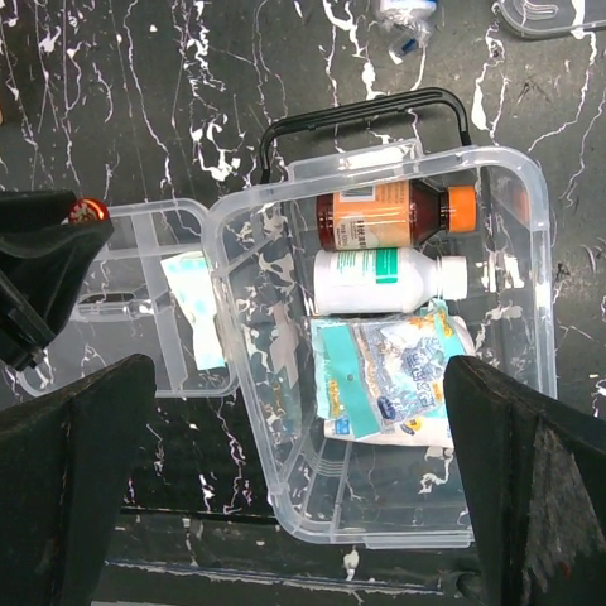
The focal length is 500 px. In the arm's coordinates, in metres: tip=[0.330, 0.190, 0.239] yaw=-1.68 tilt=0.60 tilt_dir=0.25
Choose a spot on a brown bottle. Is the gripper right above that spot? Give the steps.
Brown bottle: at (390, 215)
Where the gripper would land: (372, 245)
Gap right in the image ≈ 0.012 m
Gap up in the image ≈ 0.020 m
Image right, in the arm's axes = (cos(yaw), sin(yaw)) = (cos(-1.68), sin(-1.68)) = (-0.109, -0.994)
Image up, in the arm's axes = (-sin(yaw), cos(yaw)) = (0.994, -0.109)
Move = gap right × image right + gap up × image up = 0.012 × (-0.109, -0.994) + 0.020 × (0.994, -0.109) = (0.019, -0.014) m
Target = tip + move = (0.330, 0.190) + (0.019, -0.014) = (0.349, 0.176) m
Distance to move = √(0.019² + (-0.014)²) = 0.024 m
Lined up (within 0.02 m)? 0.024 ≥ 0.02, so no
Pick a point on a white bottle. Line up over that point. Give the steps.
White bottle: at (379, 280)
Where the gripper would land: (372, 245)
Gap right in the image ≈ 0.006 m
Gap up in the image ≈ -0.022 m
Image right, in the arm's axes = (cos(yaw), sin(yaw)) = (cos(-1.68), sin(-1.68)) = (-0.109, -0.994)
Image up, in the arm's axes = (-sin(yaw), cos(yaw)) = (0.994, -0.109)
Move = gap right × image right + gap up × image up = 0.006 × (-0.109, -0.994) + (-0.022) × (0.994, -0.109) = (-0.023, -0.004) m
Target = tip + move = (0.330, 0.190) + (-0.023, -0.004) = (0.307, 0.186) m
Distance to move = √((-0.023)² + (-0.004)²) = 0.023 m
Already lined up (within 0.02 m)? 0.023 ≥ 0.02, so no
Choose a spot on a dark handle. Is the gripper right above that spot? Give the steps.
Dark handle: at (393, 104)
Where the gripper would land: (372, 245)
Gap right in the image ≈ 0.007 m
Gap up in the image ≈ 0.087 m
Image right, in the arm's axes = (cos(yaw), sin(yaw)) = (cos(-1.68), sin(-1.68)) = (-0.109, -0.994)
Image up, in the arm's axes = (-sin(yaw), cos(yaw)) = (0.994, -0.109)
Move = gap right × image right + gap up × image up = 0.007 × (-0.109, -0.994) + 0.087 × (0.994, -0.109) = (0.086, -0.016) m
Target = tip + move = (0.330, 0.190) + (0.086, -0.016) = (0.416, 0.174) m
Distance to move = √(0.086² + (-0.016)²) = 0.087 m
Lined up (within 0.02 m)? 0.087 ≥ 0.02, so no
